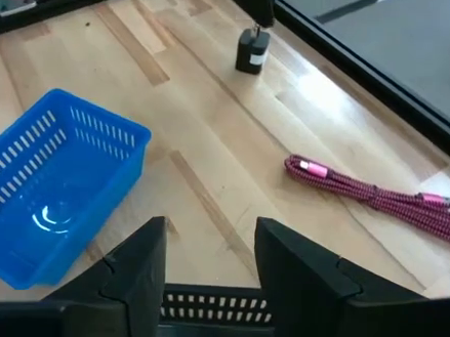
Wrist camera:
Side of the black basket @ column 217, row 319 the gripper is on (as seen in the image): left
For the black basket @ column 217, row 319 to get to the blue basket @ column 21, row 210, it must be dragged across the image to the left.
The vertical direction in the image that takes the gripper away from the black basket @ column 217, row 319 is up.
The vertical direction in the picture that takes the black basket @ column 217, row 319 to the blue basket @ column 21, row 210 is up.
